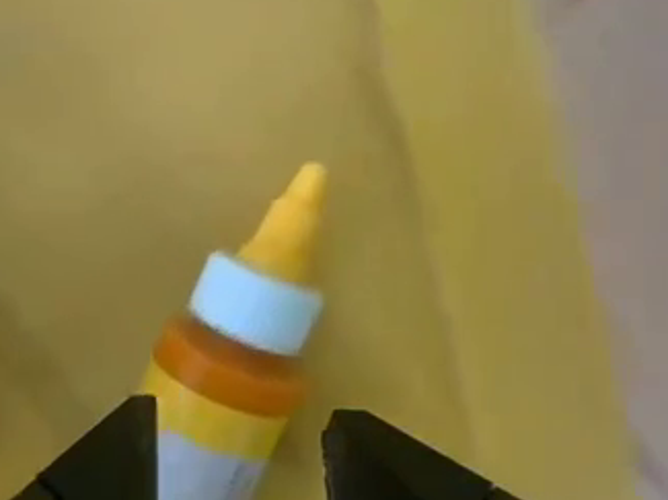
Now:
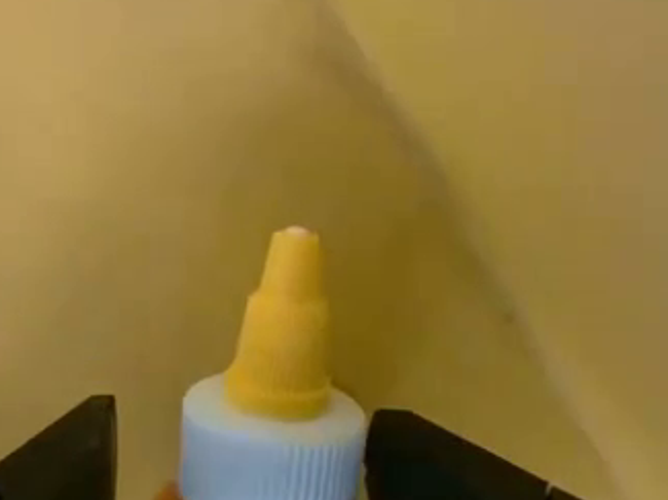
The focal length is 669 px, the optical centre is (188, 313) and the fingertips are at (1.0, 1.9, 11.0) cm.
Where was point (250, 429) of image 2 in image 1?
[250, 277]
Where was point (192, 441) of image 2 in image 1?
[208, 275]
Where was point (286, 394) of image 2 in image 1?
[279, 267]
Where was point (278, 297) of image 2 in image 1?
[293, 204]
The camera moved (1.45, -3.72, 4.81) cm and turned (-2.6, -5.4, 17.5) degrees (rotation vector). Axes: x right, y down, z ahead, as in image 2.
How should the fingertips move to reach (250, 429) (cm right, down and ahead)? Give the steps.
Match in image 1: (250, 277)
Lens distortion: small
Corrected for the turn = (250, 277) rotated by (2.6, 5.4, -17.5) degrees = (295, 219)
Shift in y = 219 - 429 = -210 px
Pixels from centre = 219 - 313 = -94 px
Depth = (focal length × move down - pixels from centre × move ahead) / shift = (669 × (-3.72) - (-94) × 4.81) / (-210) = (-2488.68 - (-452.14)) / (-210) = -2036.54 / (-210) = 9.7 cm
Right of the camera = (x - centre x) × depth / focal length = (250 - 188) × 9.7 / 669 = 0.9 cm
Down from the camera = (y - centre y) × depth / focal length = (429 - 313) × 9.7 / 669 = 1.7 cm
Offset = (right, down, depth) - fingertips = (0.9, 1.7, 9.7) - (1.0, 1.9, 11.0) = (-0.1, -0.2, -1.3) cm
Between the fingers? yes
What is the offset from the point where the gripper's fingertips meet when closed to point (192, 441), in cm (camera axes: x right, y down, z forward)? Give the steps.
Match in image 1: (208, 275)
Lens distortion: small
Corrected for the turn = (208, 275) rotated by (2.6, 5.4, -17.5) degrees = (254, 231)
Shift in y = 231 - 441 = -210 px
Pixels from centre = 231 - 313 = -82 px
Depth = (focal length × move down - pixels from centre × move ahead) / shift = (669 × (-3.72) - (-82) × 4.81) / (-210) = (-2488.68 - (-394.42)) / (-210) = -2094.26 / (-210) = 10.0 cm
Right of the camera = (x - centre x) × depth / focal length = (192 - 188) × 10.0 / 669 = 0.1 cm
Down from the camera = (y - centre y) × depth / focal length = (441 - 313) × 10.0 / 669 = 1.9 cm
Offset = (right, down, depth) - fingertips = (0.1, 1.9, 10.0) - (1.0, 1.9, 11.0) = (-0.9, 0.0, -1.0) cm
Between the fingers? yes
